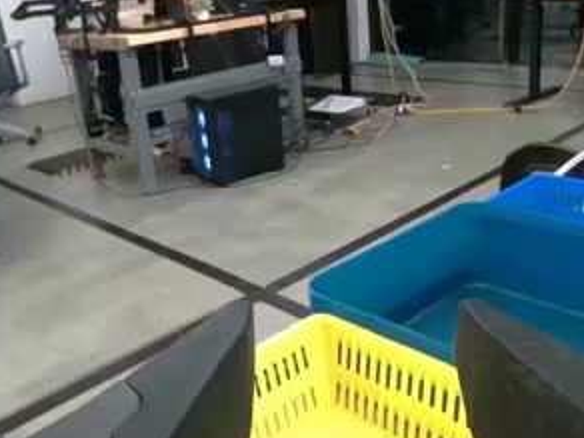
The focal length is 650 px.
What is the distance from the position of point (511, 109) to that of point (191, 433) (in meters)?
4.490

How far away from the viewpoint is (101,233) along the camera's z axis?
9.867 feet

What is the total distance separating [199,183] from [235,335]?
3460mm

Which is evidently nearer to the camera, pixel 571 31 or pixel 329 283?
pixel 329 283

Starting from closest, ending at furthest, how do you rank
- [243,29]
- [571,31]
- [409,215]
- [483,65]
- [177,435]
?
1. [177,435]
2. [409,215]
3. [243,29]
4. [571,31]
5. [483,65]

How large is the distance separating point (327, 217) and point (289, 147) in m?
1.058

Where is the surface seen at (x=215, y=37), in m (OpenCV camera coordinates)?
(-0.421, -0.999, 3.563)

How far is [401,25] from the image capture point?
221.43 inches

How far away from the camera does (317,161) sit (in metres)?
3.661

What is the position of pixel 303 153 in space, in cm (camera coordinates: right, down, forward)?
(6.6, -38.8, 381.6)

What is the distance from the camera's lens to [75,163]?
4.153 m

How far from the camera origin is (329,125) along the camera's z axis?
4.292 m

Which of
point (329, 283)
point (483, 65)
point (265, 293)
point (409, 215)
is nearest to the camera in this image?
point (329, 283)

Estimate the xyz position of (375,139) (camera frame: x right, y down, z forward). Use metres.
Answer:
(0.502, -0.483, 3.915)

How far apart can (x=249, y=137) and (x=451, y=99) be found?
1.880m

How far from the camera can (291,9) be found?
354.1 centimetres

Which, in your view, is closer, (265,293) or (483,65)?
(265,293)

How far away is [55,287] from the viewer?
253.5 centimetres

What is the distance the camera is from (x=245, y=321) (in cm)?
9.6

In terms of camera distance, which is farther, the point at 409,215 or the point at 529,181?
the point at 409,215

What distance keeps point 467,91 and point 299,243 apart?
2.702m

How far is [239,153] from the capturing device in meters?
3.437

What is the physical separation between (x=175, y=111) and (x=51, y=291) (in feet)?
4.530
